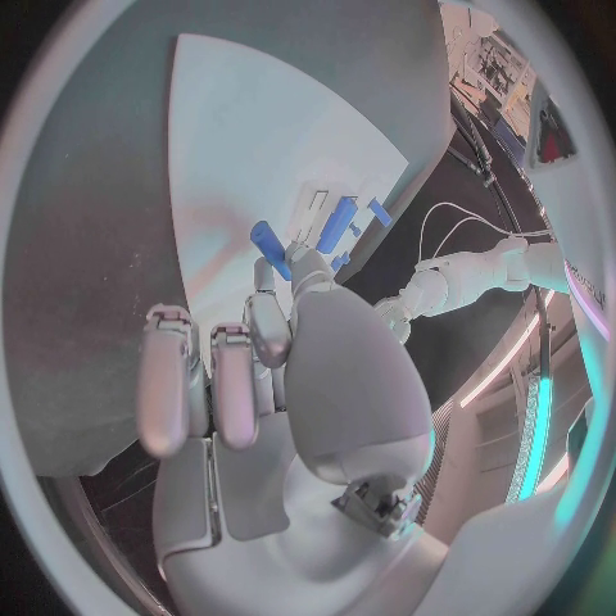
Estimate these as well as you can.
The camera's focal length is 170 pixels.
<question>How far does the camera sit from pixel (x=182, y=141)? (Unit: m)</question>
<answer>Maybe 0.057 metres.</answer>
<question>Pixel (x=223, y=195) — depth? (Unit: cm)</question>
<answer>Close to 9.7 centimetres.</answer>
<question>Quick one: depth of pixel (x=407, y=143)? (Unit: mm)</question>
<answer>205 millimetres or so.</answer>
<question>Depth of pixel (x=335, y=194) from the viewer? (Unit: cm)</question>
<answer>The depth is 16.0 centimetres.</answer>
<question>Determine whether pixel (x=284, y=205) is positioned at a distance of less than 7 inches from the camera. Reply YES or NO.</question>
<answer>YES</answer>
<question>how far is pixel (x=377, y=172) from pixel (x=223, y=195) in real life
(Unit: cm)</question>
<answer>Close to 22.6 centimetres.</answer>
